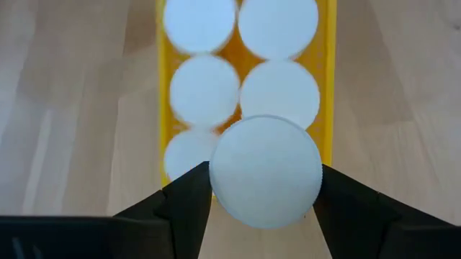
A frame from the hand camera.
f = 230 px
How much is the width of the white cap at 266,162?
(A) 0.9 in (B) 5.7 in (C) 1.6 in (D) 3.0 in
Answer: (C) 1.6 in
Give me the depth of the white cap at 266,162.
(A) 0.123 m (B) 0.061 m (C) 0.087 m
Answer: (C) 0.087 m
